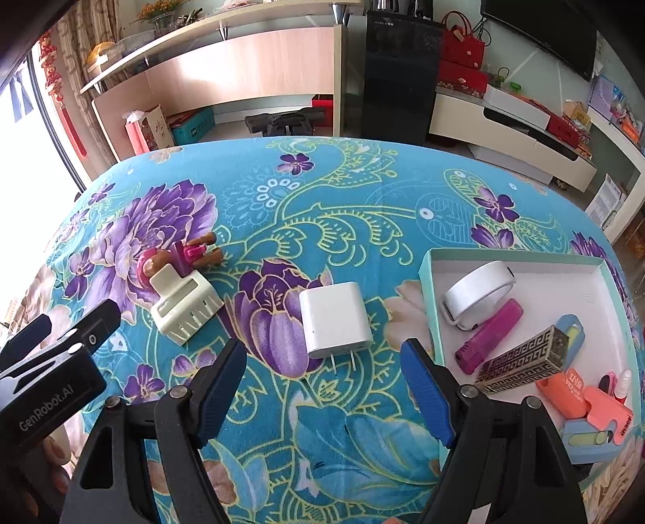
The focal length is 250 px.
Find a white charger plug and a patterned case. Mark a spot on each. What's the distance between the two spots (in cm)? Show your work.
White charger plug: pixel (336, 321), depth: about 15.1 cm
Patterned case: pixel (522, 365), depth: about 9.2 cm
Gap across the image: about 9.9 cm
Depth gap = 15.1 - 9.2 = 5.9 cm
Total distance = sqrt(gap across the image^2 + depth gap^2) = sqrt(9.9^2 + 5.9^2) = 11.5 cm
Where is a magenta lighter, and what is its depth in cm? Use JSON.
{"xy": [490, 337], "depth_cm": 14.9}
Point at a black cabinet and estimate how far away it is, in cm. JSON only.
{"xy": [399, 73], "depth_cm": 75.6}
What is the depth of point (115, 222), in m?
0.245
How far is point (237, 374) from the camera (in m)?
0.098
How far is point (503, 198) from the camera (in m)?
0.240
